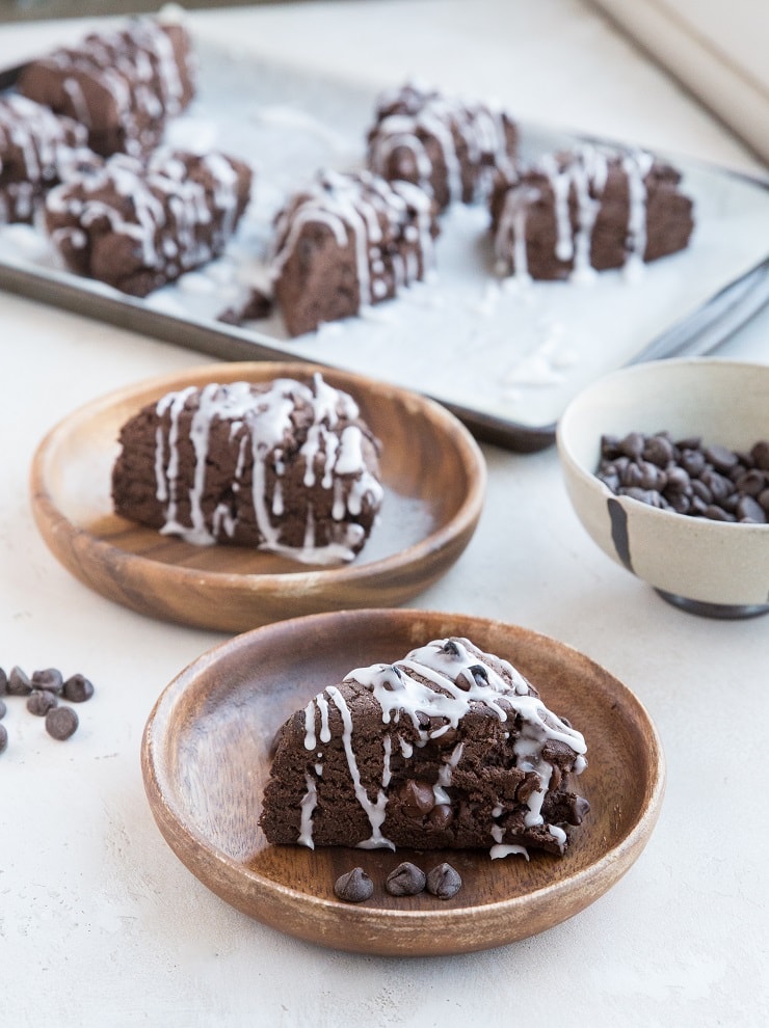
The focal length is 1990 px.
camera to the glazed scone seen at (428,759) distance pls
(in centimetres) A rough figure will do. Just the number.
65

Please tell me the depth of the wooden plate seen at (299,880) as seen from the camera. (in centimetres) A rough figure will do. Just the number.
64

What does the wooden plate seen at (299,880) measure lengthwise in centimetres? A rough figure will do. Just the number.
17

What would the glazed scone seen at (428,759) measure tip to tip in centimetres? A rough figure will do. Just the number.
10

